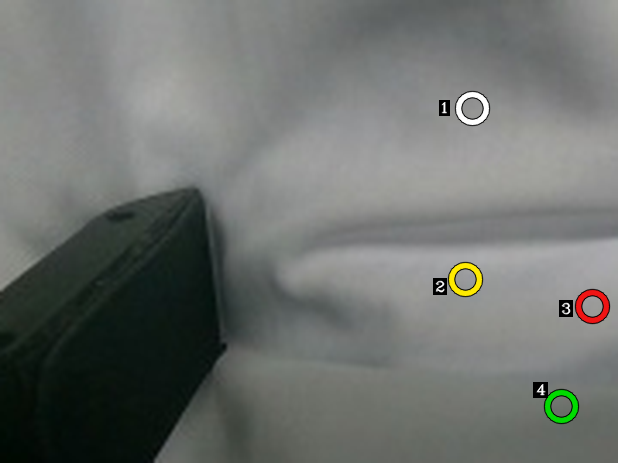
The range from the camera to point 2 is ninety-seven millimetres.
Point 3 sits ninety-three millimetres from the camera.
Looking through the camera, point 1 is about ninety-four millimetres away.
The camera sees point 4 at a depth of ninety-nine millimetres.
